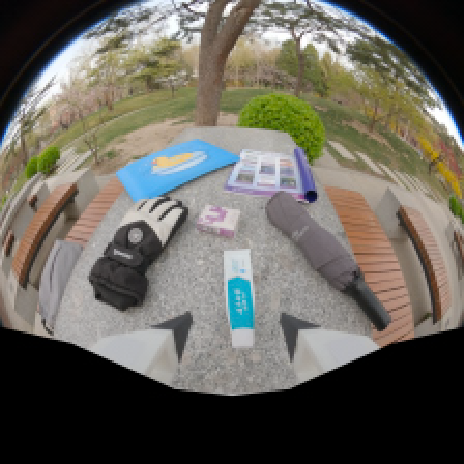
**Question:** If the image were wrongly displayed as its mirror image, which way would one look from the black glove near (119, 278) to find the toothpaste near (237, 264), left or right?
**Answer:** left

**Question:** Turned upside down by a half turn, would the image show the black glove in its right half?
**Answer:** yes

